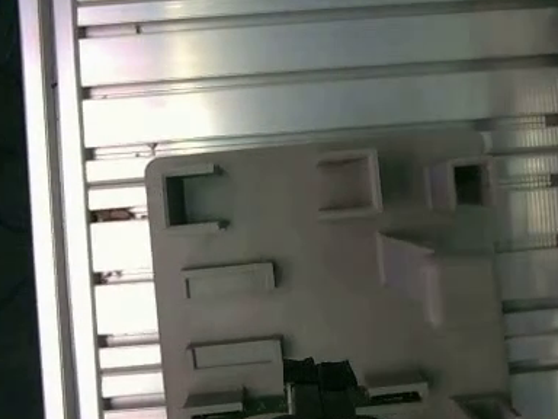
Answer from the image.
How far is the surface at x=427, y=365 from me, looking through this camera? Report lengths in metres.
I'd estimate 0.368 m.
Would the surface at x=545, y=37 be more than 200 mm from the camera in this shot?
Yes
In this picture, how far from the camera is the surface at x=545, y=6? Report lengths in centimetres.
The depth is 36.7 cm.
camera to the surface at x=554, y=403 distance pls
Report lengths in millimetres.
Maybe 378 mm.
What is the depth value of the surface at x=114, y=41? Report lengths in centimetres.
It's about 36.3 cm away.
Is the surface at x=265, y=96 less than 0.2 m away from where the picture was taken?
No
